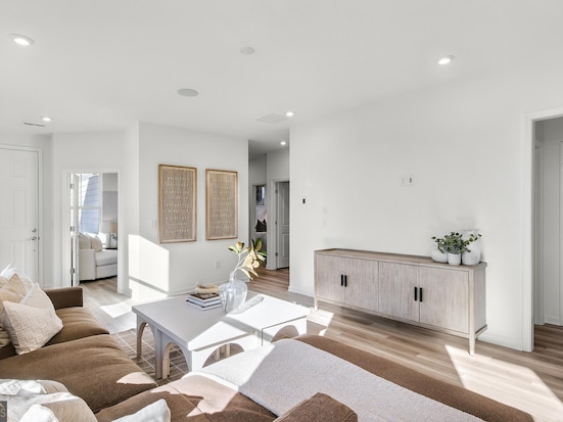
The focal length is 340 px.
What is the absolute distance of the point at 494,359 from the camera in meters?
2.97

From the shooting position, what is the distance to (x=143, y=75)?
3.27 m

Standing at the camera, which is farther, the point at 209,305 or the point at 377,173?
the point at 377,173

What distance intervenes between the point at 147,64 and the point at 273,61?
113cm

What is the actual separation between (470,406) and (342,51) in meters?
2.60

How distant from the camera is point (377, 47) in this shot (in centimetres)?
282

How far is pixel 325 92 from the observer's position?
3.87 metres

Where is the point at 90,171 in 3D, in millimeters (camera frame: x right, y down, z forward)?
(-3058, -636, 5385)

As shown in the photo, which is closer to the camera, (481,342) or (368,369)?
(368,369)

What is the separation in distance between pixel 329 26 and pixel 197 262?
407cm

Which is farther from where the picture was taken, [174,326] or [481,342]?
[481,342]

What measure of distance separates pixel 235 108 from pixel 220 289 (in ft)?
8.27

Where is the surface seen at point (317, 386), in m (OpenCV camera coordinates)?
(0.15, 0.73, 1.42)

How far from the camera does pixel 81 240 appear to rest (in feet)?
20.8

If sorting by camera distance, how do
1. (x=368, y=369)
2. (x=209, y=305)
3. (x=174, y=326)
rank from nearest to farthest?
(x=368, y=369) → (x=174, y=326) → (x=209, y=305)

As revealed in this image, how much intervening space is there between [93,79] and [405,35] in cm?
288

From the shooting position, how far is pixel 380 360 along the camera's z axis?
1728 mm

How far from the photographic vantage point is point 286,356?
1.69 m

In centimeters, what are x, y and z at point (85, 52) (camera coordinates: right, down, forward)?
(-162, -130, 277)

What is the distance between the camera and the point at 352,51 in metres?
2.89

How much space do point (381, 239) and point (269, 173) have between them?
12.6 feet

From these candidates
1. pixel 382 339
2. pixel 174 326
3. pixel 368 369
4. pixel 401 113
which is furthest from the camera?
pixel 401 113

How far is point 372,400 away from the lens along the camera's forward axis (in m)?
1.32
